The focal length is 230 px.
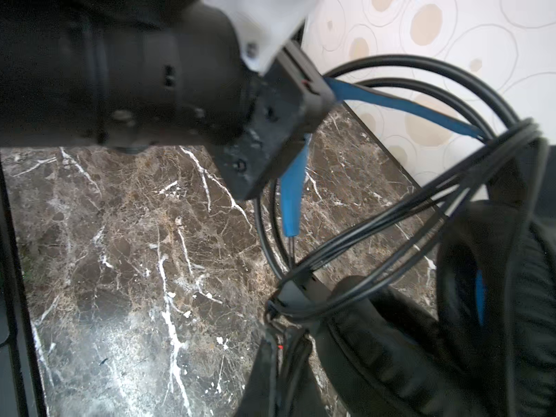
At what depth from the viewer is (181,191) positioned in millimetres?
452

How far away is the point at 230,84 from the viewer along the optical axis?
9.6cm

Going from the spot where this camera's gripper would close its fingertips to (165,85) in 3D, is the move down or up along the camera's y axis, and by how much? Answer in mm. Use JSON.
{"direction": "up", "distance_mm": 89}

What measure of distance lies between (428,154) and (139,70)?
1.881 ft

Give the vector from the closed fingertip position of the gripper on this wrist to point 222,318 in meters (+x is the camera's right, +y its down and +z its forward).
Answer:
(-0.087, 0.111, 0.274)

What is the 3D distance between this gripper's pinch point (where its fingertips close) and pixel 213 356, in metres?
0.31

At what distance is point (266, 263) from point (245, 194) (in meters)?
0.30

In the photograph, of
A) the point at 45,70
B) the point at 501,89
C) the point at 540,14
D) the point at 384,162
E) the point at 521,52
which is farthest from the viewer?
the point at 384,162

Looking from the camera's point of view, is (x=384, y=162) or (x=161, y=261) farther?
(x=384, y=162)

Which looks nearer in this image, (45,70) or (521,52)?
(45,70)

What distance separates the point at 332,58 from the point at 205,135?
2.120 feet

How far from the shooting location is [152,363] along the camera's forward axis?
13.26 inches

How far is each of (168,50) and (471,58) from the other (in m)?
0.50

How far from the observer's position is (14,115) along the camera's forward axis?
0.200ft

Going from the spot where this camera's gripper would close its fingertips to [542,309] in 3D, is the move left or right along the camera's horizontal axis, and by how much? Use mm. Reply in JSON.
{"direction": "right", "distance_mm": 116}

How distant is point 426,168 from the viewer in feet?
1.70

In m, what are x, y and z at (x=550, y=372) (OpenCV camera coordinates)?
(0.115, 0.065, 0.098)

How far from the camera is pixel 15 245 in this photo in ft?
1.26

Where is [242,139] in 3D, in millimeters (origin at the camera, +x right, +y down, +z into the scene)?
(-17, -32, 114)

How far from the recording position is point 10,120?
0.201ft

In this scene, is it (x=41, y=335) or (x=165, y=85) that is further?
(x=41, y=335)

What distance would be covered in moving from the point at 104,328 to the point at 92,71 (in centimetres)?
40.1

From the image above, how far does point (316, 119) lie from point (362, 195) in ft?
1.40

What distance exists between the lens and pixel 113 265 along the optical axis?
1.264ft

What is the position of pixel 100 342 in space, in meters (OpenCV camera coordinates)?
(-0.255, 0.180, 0.341)

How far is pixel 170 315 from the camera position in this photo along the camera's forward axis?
1.194 ft

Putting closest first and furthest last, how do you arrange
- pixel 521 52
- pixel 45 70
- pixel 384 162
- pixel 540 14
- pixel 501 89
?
1. pixel 45 70
2. pixel 540 14
3. pixel 521 52
4. pixel 501 89
5. pixel 384 162
